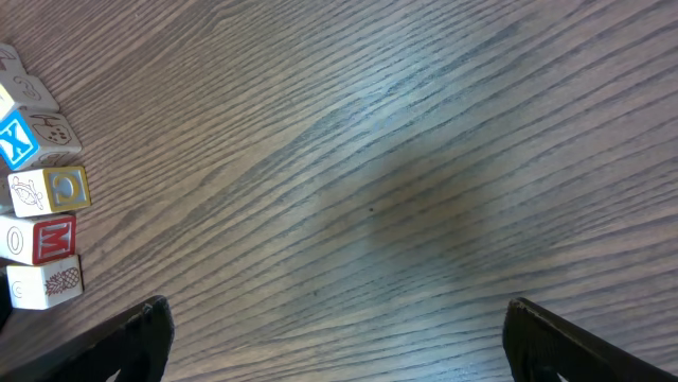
fingers to the pale cube at (48, 281) how far
a) 83.0 cm
b) 152.4 cm
c) 45.2 cm
d) 24.6 cm
d) 24.6 cm
left or right to line up w/ the yellow-ringed cube at (61, 190)?
a) left
b) right
a) left
fingertips to the yellow-ringed cube at (61, 190), forward component along the approach axis only?
a) 22.4 cm
b) 5.1 cm
c) 8.3 cm
d) 13.7 cm
d) 13.7 cm
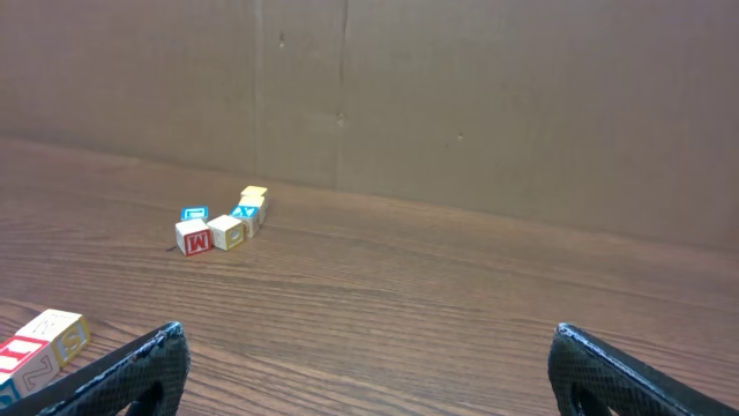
fingers to the red letter at (196, 239) how far
a) 24.1 cm
b) 39.5 cm
c) 14.7 cm
b) 39.5 cm
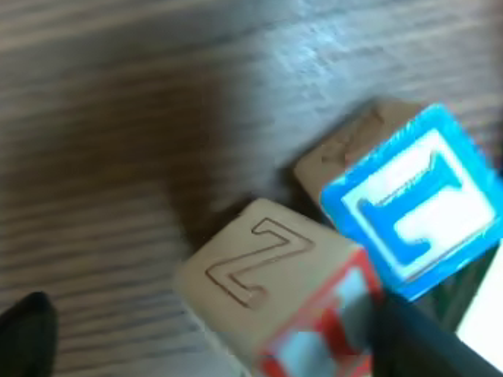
fingers to the blue-lettered cube at (421, 197) how far
a) 4.9 cm
b) 3.2 cm
a) 4.9 cm
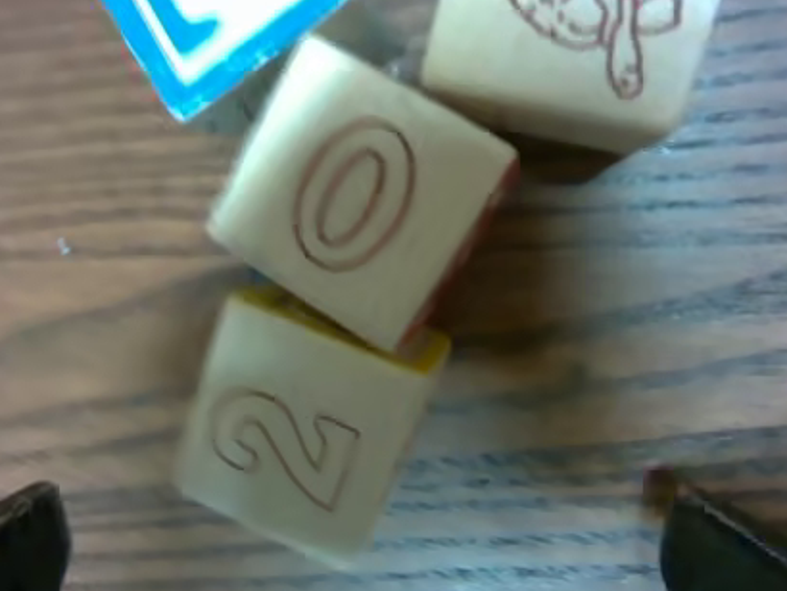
fingers to the blue-faced cube at (215, 16) how far
a) 12.2 cm
b) 7.4 cm
c) 4.5 cm
b) 7.4 cm
